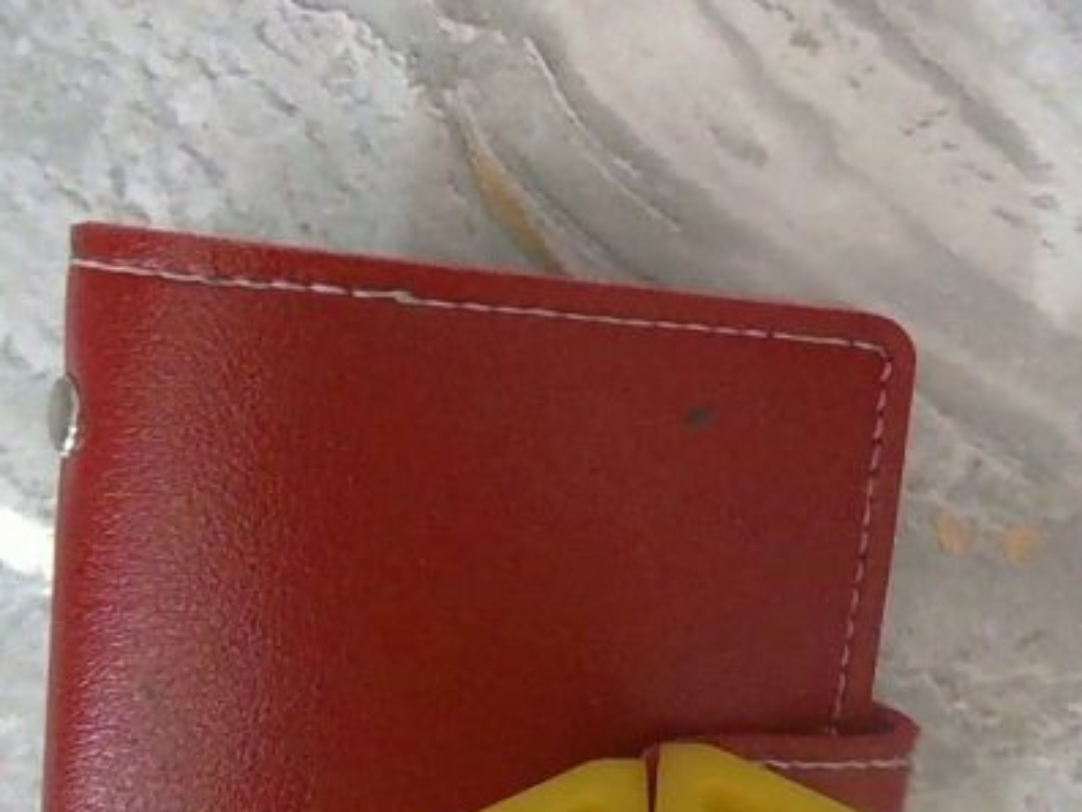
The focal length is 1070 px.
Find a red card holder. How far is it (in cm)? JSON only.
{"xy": [423, 540], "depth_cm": 9.4}
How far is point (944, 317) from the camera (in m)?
0.113
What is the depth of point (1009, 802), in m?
0.122
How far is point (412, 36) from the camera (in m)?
0.106
